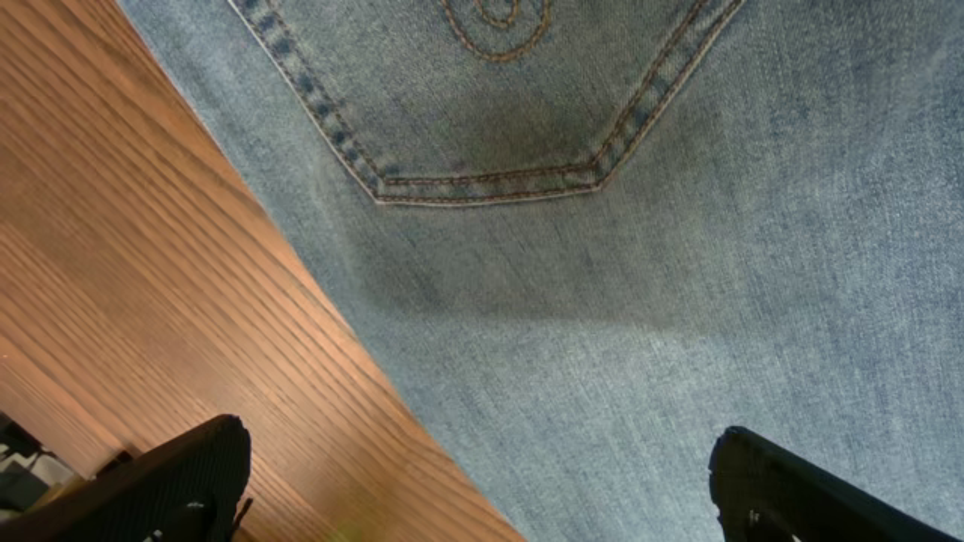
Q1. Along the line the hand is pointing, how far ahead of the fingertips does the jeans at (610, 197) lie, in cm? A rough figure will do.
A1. 7

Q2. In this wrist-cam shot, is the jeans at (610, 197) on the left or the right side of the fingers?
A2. right

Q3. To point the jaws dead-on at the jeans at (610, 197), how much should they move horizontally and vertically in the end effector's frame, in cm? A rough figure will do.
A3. right: 4, up: 3

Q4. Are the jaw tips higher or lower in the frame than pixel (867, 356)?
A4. Lower

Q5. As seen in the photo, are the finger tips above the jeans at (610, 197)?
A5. No

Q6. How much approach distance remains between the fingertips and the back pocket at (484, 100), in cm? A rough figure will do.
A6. 8

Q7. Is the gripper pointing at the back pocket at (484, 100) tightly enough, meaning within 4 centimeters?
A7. No

